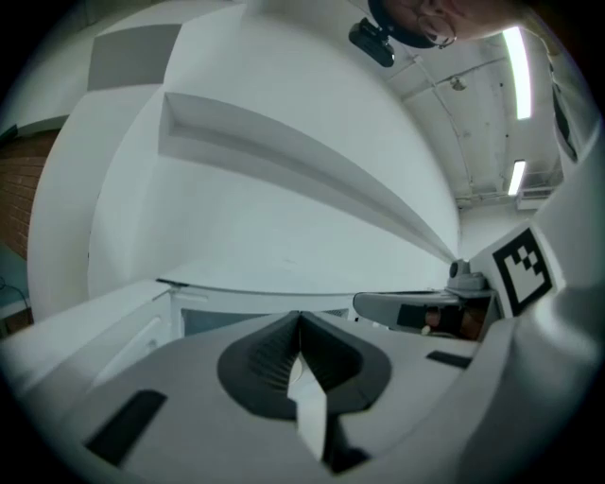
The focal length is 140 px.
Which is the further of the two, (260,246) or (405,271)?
(405,271)

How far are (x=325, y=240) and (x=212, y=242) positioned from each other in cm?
47.1

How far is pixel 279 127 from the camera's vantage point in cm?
41.2

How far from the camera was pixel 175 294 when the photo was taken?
0.419 ft

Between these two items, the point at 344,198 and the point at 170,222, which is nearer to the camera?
the point at 170,222

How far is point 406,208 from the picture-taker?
0.850 m

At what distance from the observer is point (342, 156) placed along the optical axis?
0.520m

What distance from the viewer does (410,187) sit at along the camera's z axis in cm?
83.3

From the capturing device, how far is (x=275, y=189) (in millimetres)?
551

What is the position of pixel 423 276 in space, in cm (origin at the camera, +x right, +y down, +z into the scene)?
(144.9, 41.2, 138.4)

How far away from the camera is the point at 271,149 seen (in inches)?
21.28

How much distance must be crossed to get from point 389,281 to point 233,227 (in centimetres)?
107.2

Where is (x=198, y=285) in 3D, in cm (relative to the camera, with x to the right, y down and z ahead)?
(-12.3, 5.2, 14.2)

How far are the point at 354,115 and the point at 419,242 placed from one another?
1384mm

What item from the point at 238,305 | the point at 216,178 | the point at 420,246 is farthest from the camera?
the point at 420,246

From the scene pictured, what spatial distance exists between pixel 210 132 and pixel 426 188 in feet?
5.343

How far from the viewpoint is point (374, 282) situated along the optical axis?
85.3cm

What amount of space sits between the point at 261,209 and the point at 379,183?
0.595 metres

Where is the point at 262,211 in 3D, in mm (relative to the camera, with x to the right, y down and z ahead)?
(-154, -118, 523)

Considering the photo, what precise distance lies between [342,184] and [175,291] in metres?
0.799

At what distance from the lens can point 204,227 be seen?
42.4 cm

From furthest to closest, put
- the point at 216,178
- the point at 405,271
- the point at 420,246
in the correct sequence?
1. the point at 420,246
2. the point at 405,271
3. the point at 216,178

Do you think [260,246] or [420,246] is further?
[420,246]
